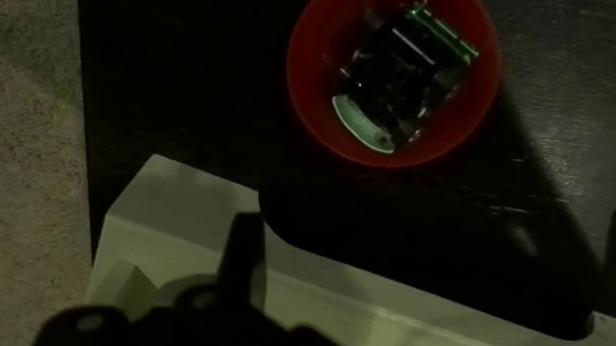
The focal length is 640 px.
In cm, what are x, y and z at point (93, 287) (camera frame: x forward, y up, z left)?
(40.3, -7.1, 13.4)

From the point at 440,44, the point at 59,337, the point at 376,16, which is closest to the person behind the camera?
the point at 59,337

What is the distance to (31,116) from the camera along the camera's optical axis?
0.944 m

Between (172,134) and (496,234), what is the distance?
235 mm

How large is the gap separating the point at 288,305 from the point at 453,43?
0.181 m

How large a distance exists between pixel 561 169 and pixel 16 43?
0.775 meters

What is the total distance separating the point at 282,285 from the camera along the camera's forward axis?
0.382 m

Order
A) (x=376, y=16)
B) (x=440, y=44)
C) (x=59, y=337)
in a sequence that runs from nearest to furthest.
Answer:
(x=59, y=337) < (x=440, y=44) < (x=376, y=16)

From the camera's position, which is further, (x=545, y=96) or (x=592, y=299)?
(x=592, y=299)

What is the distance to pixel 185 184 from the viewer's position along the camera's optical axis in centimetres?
43.1

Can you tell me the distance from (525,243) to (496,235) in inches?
0.85

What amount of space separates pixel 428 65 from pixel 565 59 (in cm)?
10.3

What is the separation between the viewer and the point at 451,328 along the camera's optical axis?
1.279 ft

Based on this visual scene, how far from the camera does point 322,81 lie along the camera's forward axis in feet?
1.305

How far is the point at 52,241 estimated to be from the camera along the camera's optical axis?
103.6cm

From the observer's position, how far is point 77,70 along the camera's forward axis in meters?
0.880

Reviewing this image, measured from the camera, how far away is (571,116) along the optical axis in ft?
1.319

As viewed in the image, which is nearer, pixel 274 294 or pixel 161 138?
pixel 274 294

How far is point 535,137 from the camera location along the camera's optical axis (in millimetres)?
411

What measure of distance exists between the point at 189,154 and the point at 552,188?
24.8cm

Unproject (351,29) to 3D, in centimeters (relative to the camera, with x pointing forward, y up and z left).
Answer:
(38.7, 8.8, -2.6)

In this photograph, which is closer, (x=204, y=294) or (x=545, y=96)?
(x=204, y=294)

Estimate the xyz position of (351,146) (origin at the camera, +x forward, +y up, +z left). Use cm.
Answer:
(38.5, 1.6, -2.6)
